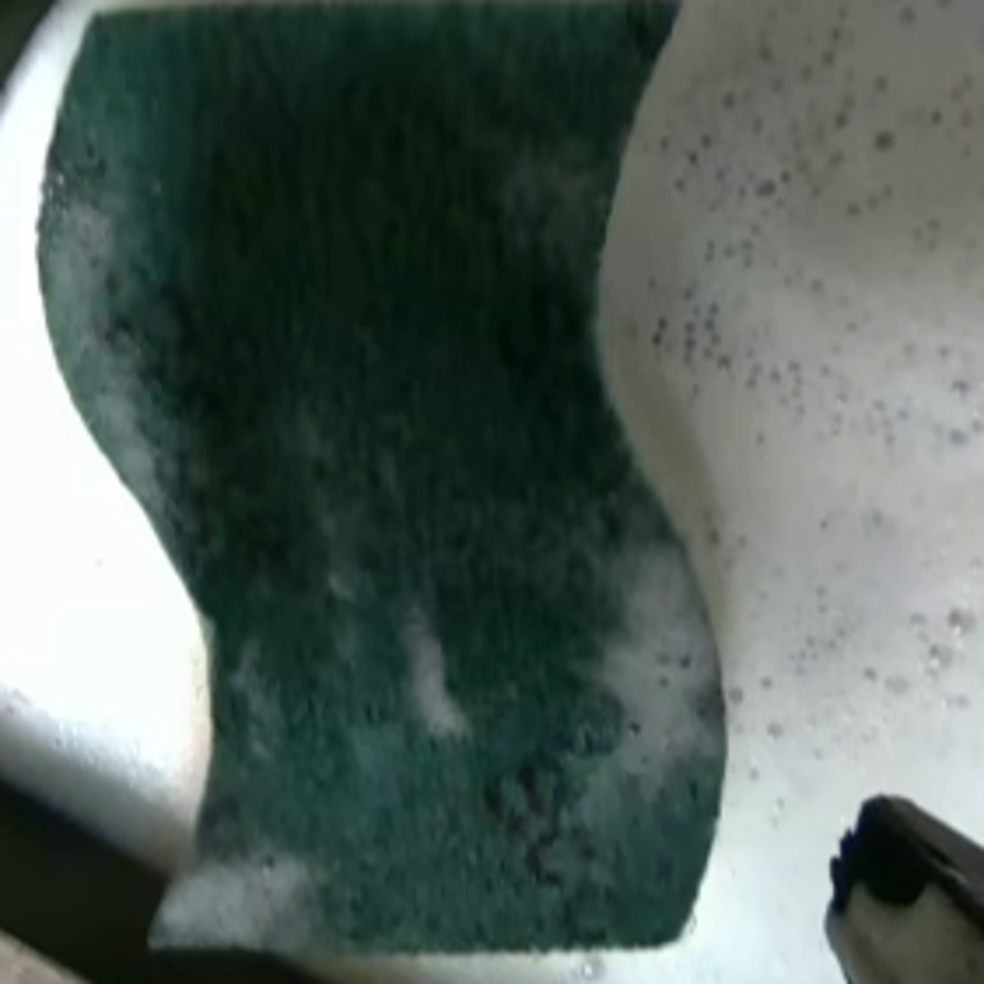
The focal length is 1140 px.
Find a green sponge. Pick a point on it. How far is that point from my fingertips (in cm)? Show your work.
Where the fingertips would meet: pixel (379, 857), depth ≈ 9.5 cm
Green sponge: pixel (386, 453), depth ≈ 14.5 cm
Forward = object depth − fingertip depth = 14.5 − 9.5 = 5.0 cm
Right of the fingertips ≈ 0.0 cm
Down from the fingertips ≈ -3.4 cm
Total distance = √(forward² + right² + down²) = √(5.0² + 0.0² + (-3.4)²) = 6.0 cm
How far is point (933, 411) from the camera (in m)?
0.160
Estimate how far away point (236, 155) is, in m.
0.139
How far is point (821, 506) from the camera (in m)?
0.163
